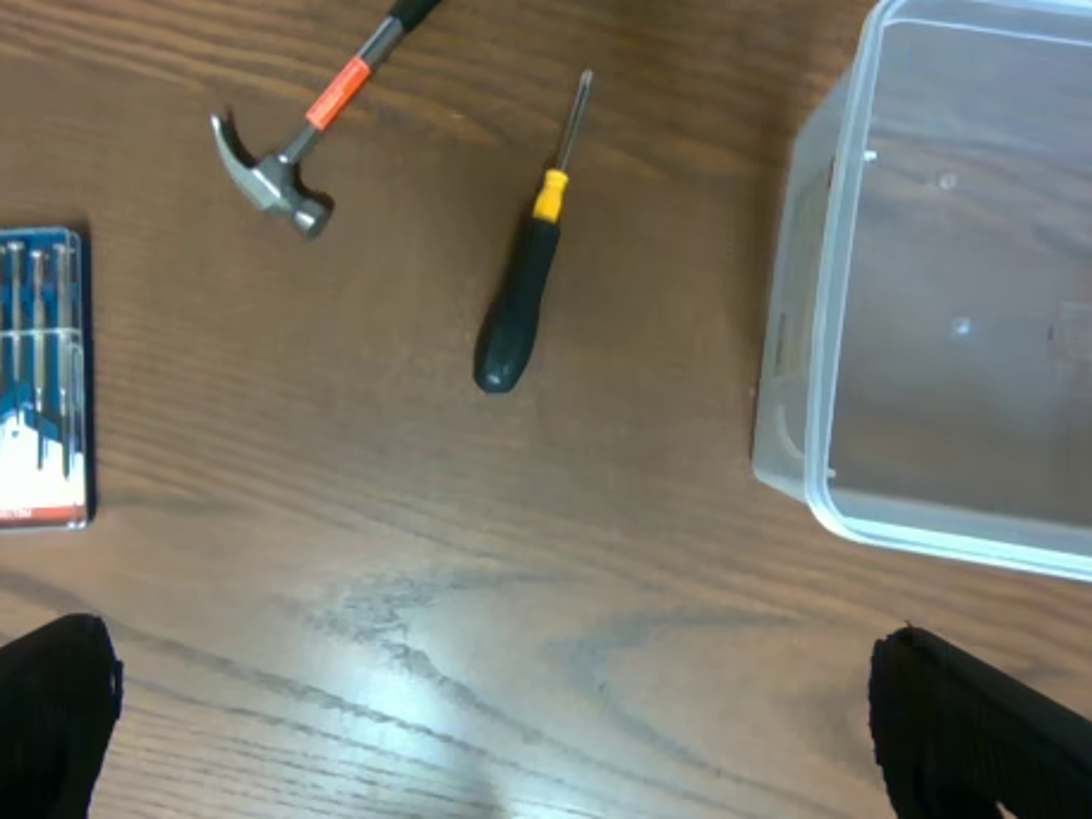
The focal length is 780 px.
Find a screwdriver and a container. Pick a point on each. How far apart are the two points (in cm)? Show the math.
Screwdriver: pixel (508, 331), depth ≈ 33.4 cm
Container: pixel (1009, 391), depth ≈ 34.0 cm
Gap in the image plane ≈ 22.2 cm
Depth gap = 34.0 − 33.4 = 0.6 cm
Total distance = √(gap in the image plane² + depth gap²) = √(22.2² + 0.6²) = 22.2 cm
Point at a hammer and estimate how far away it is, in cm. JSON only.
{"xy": [264, 176], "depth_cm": 34.3}
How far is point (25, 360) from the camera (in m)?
0.338
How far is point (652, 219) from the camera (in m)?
0.346
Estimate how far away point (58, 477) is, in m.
0.336
